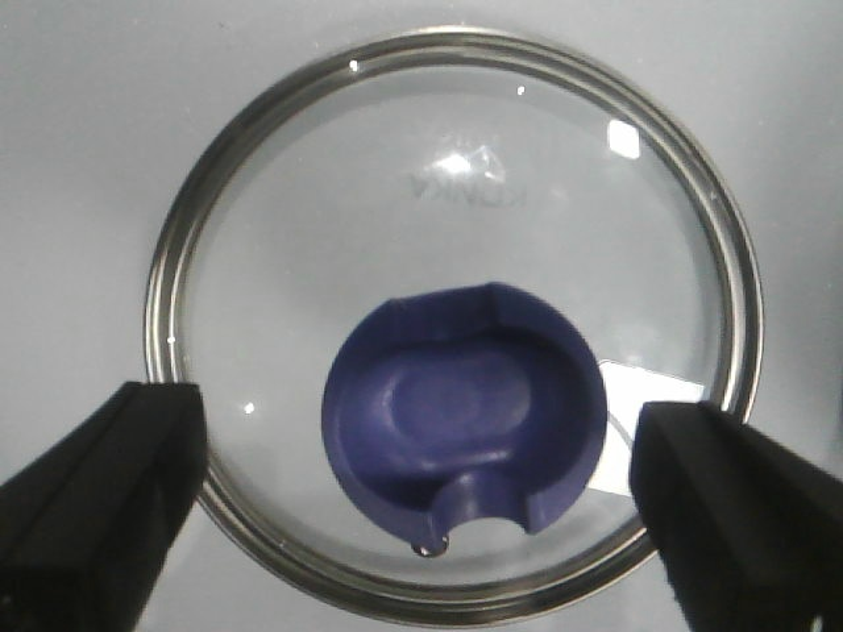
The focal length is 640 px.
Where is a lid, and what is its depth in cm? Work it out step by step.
Position in the image: (440, 158)
Edges: (277, 573), (616, 76)
Span in pixels = sqrt((616 - 277)**2 + (573 - 76)**2) = 602 px
Real span ~ 17.5 cm
Distance from the camera = focal length * real span / span in pixels = 640 * 17.5 / 602 = 18.6 cm
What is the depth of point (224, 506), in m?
0.192
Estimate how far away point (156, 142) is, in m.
0.186
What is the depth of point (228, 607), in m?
0.212
